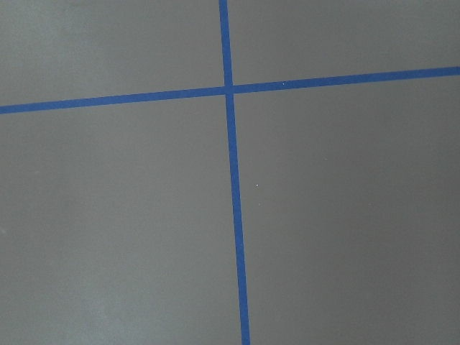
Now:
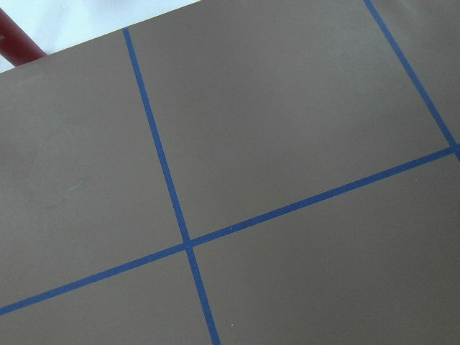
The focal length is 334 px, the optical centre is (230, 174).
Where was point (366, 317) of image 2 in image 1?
[397, 212]
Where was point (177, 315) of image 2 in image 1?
[201, 160]
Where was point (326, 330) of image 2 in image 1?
[351, 213]
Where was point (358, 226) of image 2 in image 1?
[425, 119]
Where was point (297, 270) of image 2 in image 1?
[342, 148]
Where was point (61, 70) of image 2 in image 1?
out of view
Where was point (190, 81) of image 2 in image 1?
out of view
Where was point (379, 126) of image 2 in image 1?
out of view
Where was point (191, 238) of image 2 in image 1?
[234, 83]
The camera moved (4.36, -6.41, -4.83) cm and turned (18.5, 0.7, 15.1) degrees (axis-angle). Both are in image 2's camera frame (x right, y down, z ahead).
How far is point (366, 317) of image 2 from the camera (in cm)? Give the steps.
Match in image 1: (397, 212)
Lens distortion: small
Corrected for the turn = (397, 212) rotated by (-18.5, -0.7, -15.1) degrees = (423, 278)
Parallax in x = 423 - 366 = 57 px
Pixels from centre = 423 - 230 = 193 px
Depth = (focal length * move right - pixels from centre * move ahead) / parallax = (334 * 4.36 - 193 * (-4.83)) / 57 = (1456.24 - (-932.19)) / 57 = 2388.43 / 57 = 41.9 cm
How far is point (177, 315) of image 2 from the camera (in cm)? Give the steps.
Match in image 1: (201, 160)
Lens distortion: small
Corrected for the turn = (201, 160) rotated by (-18.5, -0.7, -15.1) degrees = (207, 278)
Parallax in y = 278 - 315 = -37 px
Pixels from centre = 278 - 174 = 104 px
Depth = (focal length * move down - pixels from centre * move ahead) / parallax = (334 * (-6.41) - 104 * (-4.83)) / (-37) = (-2140.94 - (-502.32)) / (-37) = -1638.62 / (-37) = 44.3 cm
